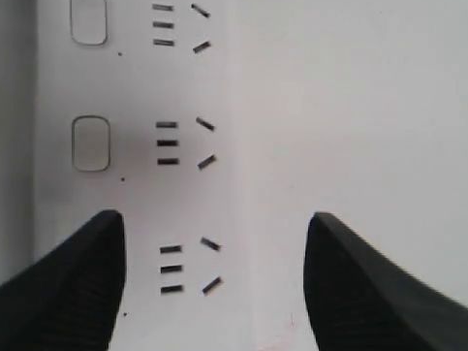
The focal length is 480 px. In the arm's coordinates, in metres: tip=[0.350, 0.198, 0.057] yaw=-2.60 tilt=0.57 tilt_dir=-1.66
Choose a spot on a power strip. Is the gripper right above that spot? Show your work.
Power strip: pixel (182, 89)
Where the gripper would land: (172, 251)
Error right in the picture ≈ 0.003 m
Error up in the picture ≈ 0.054 m
Picture right, in the arm's axes = (cos(yaw), sin(yaw)) = (cos(-2.60), sin(-2.60)) = (-0.857, -0.516)
Picture up, in the arm's axes = (-sin(yaw), cos(yaw)) = (0.516, -0.857)
Move = error right × picture right + error up × picture up = 0.003 × (-0.857, -0.516) + 0.054 × (0.516, -0.857) = (0.025, -0.048) m
Target = tip + move = (0.350, 0.198) + (0.025, -0.048) = (0.375, 0.150) m
Length of the move = √(0.025² + (-0.048)²) = 0.054 m
Lined up (within 0.02 m)? 0.054 ≥ 0.02, so no
